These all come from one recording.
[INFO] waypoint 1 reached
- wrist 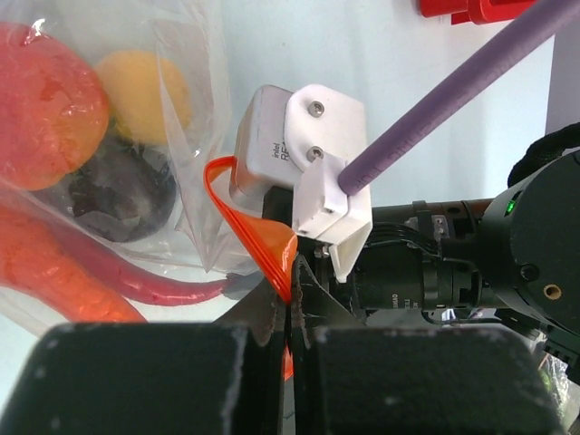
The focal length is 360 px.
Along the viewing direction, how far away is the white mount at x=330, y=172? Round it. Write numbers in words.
Five inches
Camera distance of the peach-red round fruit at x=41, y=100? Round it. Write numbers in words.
Eight inches
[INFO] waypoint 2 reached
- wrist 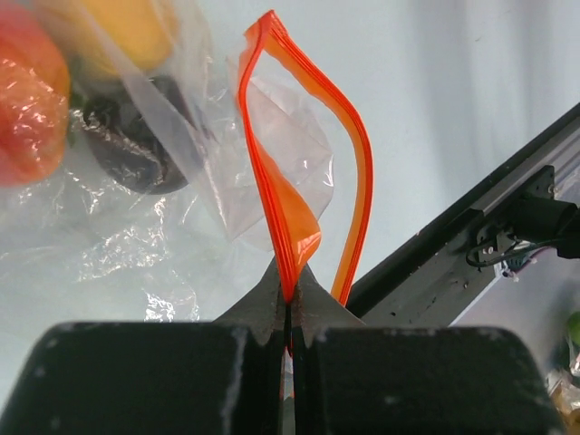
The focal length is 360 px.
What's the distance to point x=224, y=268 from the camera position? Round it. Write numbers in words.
Eleven inches
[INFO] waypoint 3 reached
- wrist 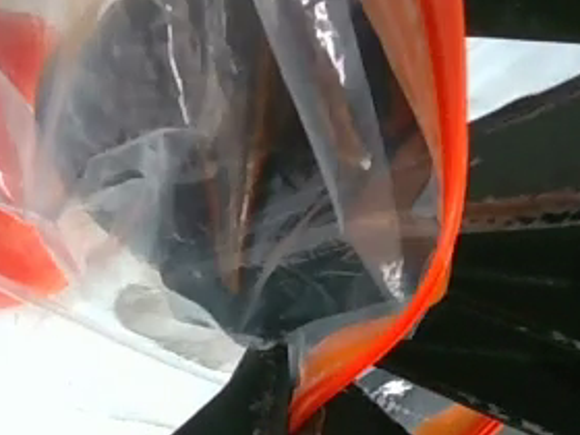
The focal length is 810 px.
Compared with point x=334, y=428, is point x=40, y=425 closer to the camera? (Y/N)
N
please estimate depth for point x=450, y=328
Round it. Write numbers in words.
Four inches
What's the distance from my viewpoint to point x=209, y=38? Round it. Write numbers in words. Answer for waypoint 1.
Ten inches
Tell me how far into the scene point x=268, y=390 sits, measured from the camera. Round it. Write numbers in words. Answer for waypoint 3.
Four inches
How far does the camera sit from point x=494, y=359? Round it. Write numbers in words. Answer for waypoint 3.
Four inches
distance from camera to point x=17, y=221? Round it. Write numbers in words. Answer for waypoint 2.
Eight inches
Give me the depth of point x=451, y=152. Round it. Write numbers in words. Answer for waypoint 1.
Eighteen inches
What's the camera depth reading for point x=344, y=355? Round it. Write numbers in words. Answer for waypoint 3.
Four inches
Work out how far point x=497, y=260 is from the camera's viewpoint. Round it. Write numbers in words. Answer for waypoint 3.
Four inches
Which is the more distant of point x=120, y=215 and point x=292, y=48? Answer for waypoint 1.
Point x=292, y=48
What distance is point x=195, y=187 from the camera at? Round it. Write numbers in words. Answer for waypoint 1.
Eleven inches
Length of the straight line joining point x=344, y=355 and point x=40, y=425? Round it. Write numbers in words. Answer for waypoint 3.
Eight inches
